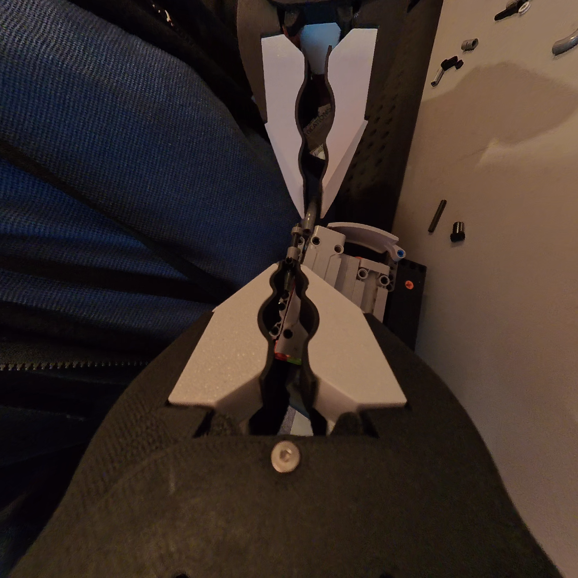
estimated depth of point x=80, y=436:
0.182 metres
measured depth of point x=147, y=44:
0.173 metres
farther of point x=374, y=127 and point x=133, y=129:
Point x=374, y=127
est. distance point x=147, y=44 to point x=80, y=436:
0.290 metres
